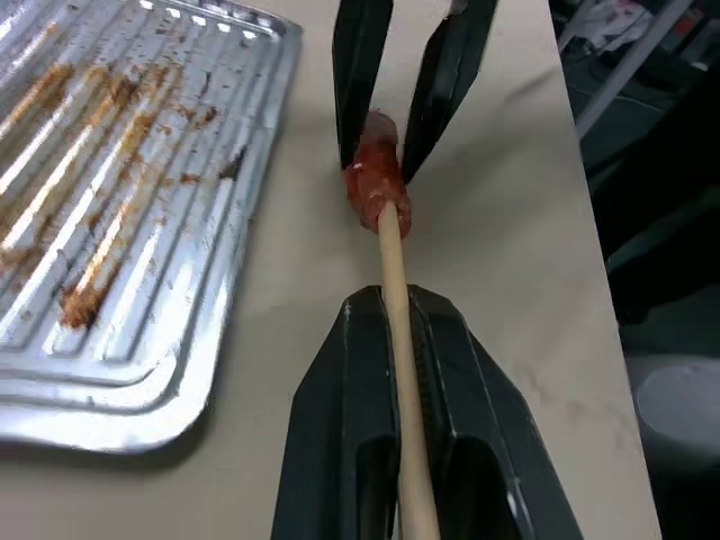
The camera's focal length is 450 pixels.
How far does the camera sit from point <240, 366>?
~12.0 centimeters.

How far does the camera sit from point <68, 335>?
~11.2 centimeters.

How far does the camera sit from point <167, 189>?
~14.9 centimeters.

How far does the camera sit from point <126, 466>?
~10.0 centimeters.

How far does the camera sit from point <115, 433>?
~9.7 centimeters.

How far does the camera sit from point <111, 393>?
~10.4 centimeters.

